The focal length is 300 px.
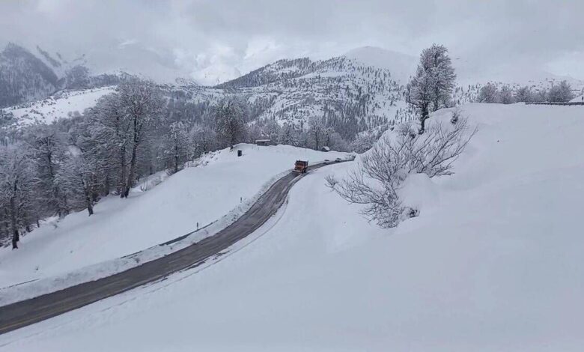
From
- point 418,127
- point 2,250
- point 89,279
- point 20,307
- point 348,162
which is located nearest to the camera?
point 20,307

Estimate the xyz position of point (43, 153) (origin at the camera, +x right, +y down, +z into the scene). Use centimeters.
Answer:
(-3285, -301, 4012)

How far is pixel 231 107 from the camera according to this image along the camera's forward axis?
212 feet

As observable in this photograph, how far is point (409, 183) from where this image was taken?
15094 millimetres

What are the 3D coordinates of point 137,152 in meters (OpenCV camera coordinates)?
(-21.67, -3.31, 42.62)

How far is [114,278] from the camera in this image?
655 inches

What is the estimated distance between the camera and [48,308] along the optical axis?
13609 mm

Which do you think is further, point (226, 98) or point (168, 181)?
point (226, 98)

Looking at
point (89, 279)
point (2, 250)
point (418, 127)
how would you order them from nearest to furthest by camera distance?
1. point (89, 279)
2. point (2, 250)
3. point (418, 127)

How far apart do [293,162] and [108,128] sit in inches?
1238

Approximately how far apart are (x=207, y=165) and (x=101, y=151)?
16816 mm

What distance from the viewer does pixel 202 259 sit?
63.9ft

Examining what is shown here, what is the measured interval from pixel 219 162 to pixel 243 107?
68.8 ft

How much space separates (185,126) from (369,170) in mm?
67167

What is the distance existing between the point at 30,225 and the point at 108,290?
1438 inches

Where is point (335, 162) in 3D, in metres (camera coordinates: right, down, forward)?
(8.96, -2.88, 63.31)

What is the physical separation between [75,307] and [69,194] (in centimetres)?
3573

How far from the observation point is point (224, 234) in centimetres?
2433

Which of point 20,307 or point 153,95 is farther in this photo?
point 153,95

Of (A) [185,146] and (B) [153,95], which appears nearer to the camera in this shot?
(B) [153,95]

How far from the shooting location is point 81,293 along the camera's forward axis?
1493cm

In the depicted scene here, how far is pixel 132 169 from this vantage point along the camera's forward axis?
127 feet

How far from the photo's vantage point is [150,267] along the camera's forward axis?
18062 mm
